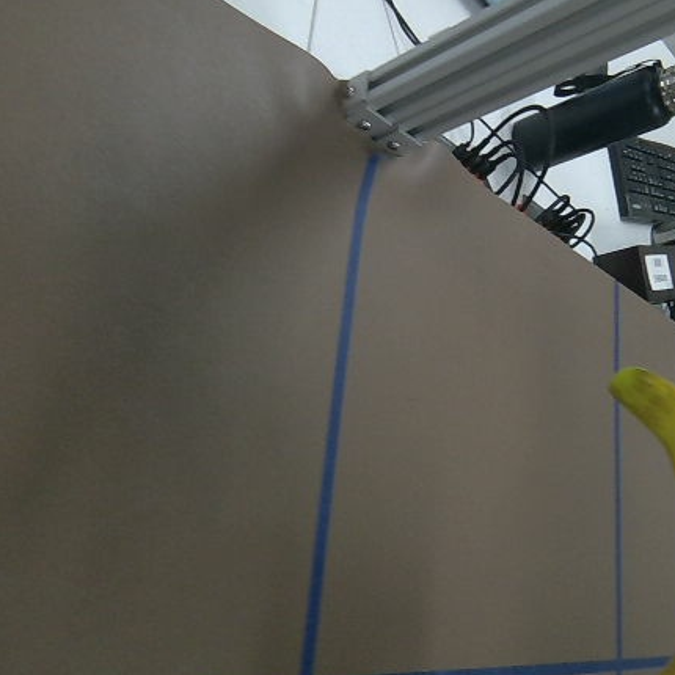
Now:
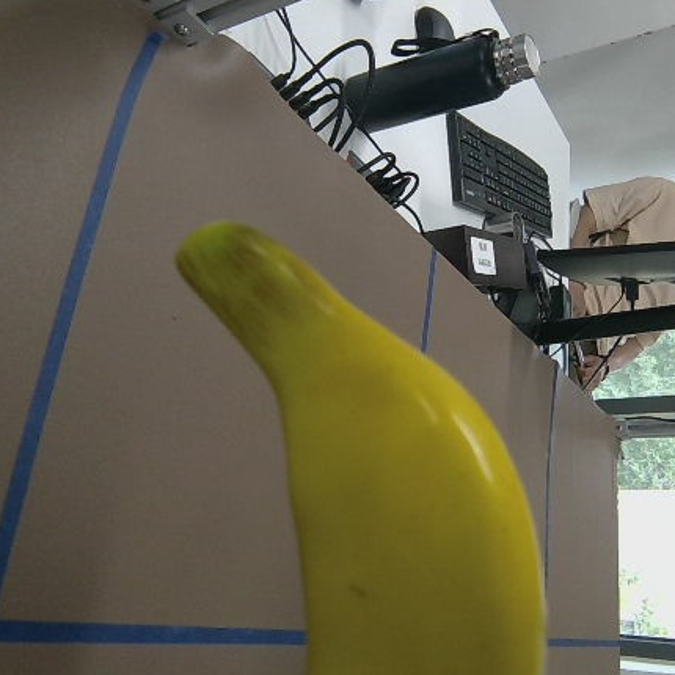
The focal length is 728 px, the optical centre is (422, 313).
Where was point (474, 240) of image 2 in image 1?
[649, 258]
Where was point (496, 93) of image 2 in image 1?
[664, 120]
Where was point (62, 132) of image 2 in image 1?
[316, 262]
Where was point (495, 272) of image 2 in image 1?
[672, 285]
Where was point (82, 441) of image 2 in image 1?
[360, 521]
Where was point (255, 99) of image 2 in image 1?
[455, 189]
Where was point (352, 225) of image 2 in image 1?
[542, 278]
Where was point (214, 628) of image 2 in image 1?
[472, 669]
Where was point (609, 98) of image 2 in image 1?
out of view
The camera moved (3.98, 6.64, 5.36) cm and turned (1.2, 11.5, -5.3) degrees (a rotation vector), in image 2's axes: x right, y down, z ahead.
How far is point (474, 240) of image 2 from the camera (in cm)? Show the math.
In image 1: (649, 258)
Lens distortion: small
Without the rotation = (649, 258) rotated by (-1.2, -11.5, 5.3) degrees = (499, 289)
Parallax in y = 289 - 240 = 49 px
Pixels from centre = 289 - 313 = -24 px
Depth = (focal length · move down - pixels from centre · move ahead) / parallax = (728 · 6.64 - (-24) · 5.36) / 49 = (4833.92 - (-128.64)) / 49 = 4962.56 / 49 = 101.3 cm
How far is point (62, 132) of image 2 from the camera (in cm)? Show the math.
In image 1: (316, 262)
Lens distortion: small
Without the rotation = (316, 262) rotated by (-1.2, -11.5, 5.3) degrees = (165, 258)
Parallax in y = 258 - 132 = 126 px
Pixels from centre = 258 - 313 = -55 px
Depth = (focal length · move down - pixels from centre · move ahead) / parallax = (728 · 6.64 - (-55) · 5.36) / 126 = (4833.92 - (-294.8)) / 126 = 5128.72 / 126 = 40.7 cm
